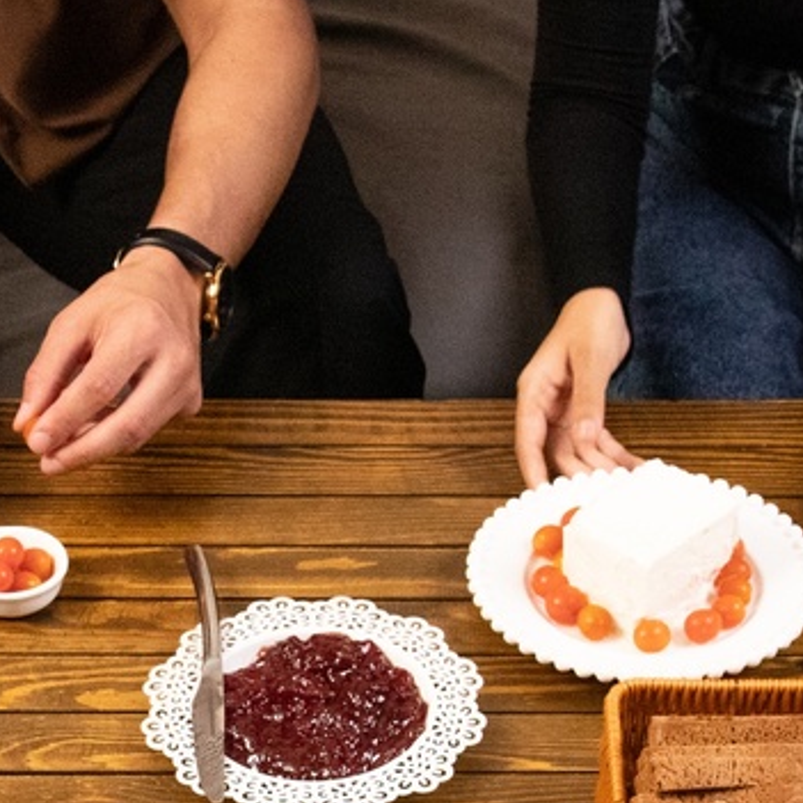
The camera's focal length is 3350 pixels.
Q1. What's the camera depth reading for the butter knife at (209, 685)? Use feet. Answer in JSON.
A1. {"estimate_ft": 6.2}

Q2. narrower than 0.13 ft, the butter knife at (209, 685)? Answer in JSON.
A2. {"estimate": true}

